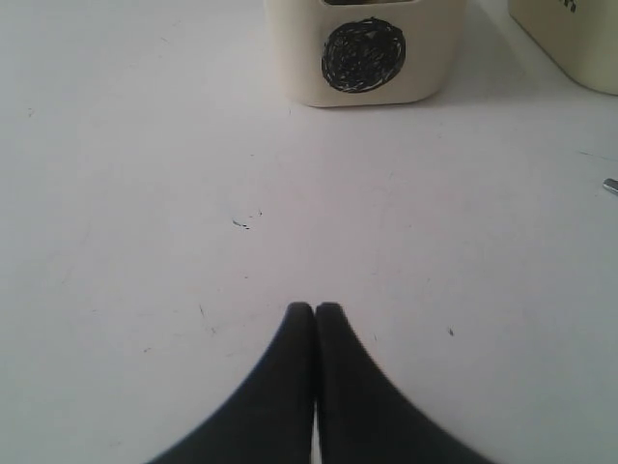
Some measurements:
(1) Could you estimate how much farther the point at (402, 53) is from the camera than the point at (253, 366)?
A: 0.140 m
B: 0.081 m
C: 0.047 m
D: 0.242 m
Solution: A: 0.140 m
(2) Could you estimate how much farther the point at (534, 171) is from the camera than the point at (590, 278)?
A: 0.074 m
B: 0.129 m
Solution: A: 0.074 m
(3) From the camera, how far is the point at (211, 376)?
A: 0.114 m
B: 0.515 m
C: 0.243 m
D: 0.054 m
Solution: C: 0.243 m
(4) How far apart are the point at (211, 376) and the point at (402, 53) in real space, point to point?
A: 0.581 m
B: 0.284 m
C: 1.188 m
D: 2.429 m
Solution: B: 0.284 m
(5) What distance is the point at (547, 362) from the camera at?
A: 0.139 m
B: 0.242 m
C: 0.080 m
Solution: B: 0.242 m
